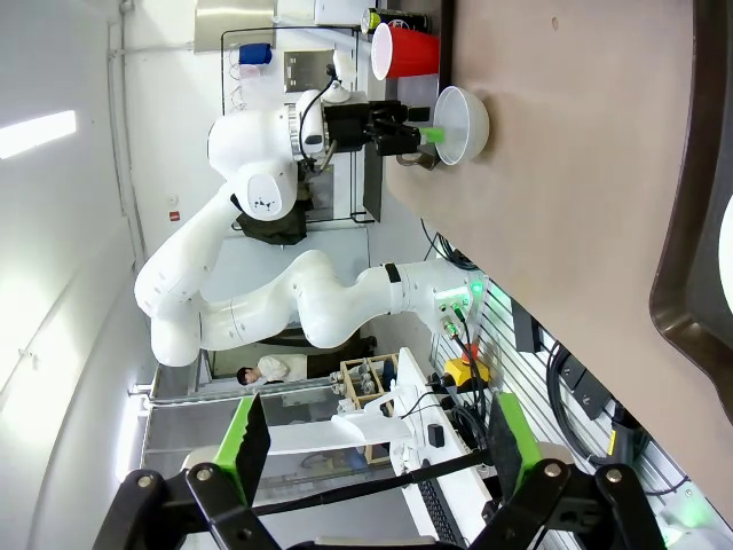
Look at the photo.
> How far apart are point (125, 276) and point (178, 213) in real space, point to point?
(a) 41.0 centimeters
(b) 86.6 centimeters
b
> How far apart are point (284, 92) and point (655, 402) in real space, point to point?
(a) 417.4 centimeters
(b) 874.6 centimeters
a
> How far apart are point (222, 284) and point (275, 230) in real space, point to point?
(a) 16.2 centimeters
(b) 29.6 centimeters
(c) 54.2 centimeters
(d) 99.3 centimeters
d
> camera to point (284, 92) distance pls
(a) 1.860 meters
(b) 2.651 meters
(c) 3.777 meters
c
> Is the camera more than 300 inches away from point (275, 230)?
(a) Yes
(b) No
b
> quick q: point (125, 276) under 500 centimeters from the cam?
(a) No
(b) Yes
b
